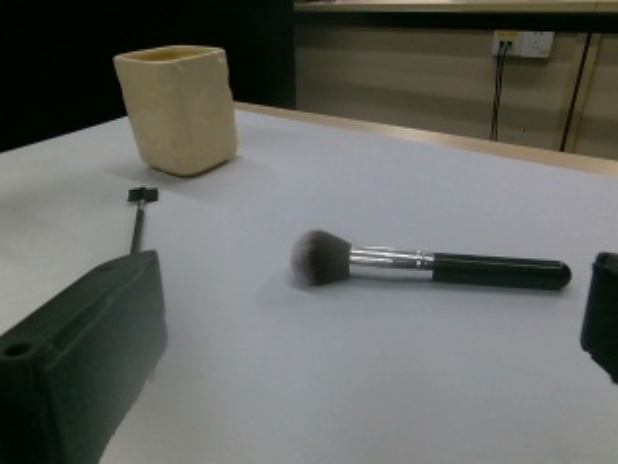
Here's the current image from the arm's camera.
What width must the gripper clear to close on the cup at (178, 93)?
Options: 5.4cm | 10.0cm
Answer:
10.0cm
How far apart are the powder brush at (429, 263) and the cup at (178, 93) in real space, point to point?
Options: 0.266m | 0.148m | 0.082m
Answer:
0.266m
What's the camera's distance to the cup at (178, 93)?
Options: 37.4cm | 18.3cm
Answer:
37.4cm
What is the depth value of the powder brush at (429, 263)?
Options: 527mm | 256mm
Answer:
256mm
